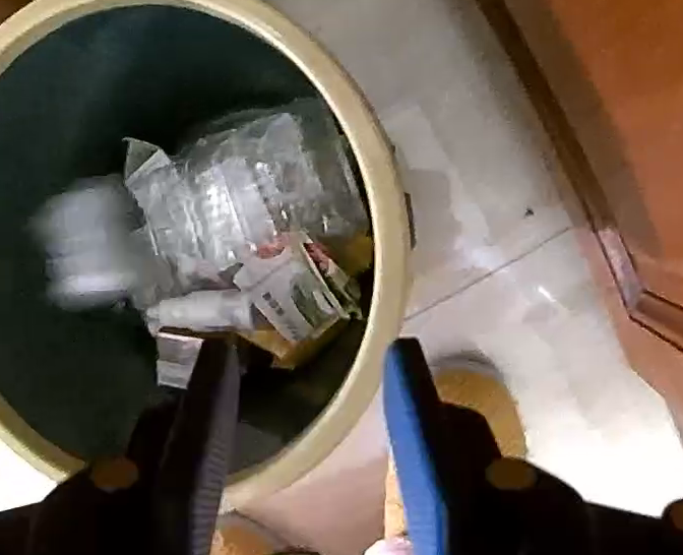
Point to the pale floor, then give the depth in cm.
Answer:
[470,145], 42.5 cm

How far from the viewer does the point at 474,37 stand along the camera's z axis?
407 millimetres

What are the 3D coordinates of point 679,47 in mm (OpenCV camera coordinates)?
(95, -60, 145)

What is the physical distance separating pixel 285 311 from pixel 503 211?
18.4 cm

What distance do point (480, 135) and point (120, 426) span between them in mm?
302

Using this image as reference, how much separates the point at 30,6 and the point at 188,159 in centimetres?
14.7

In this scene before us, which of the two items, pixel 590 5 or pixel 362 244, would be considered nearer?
pixel 590 5

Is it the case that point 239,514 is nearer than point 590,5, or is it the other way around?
point 590,5

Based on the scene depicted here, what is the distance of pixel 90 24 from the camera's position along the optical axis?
25.6cm

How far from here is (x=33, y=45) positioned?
24.3 cm

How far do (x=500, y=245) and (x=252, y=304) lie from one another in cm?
19.2

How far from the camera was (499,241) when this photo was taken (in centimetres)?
43.6

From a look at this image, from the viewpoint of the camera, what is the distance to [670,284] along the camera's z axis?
24.8cm

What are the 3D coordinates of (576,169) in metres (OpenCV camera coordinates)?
(0.128, -0.055, 0.316)

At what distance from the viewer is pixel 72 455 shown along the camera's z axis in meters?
0.269

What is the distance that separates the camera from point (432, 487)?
87 millimetres

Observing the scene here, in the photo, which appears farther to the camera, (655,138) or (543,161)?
(543,161)

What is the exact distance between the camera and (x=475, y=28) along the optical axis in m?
0.405
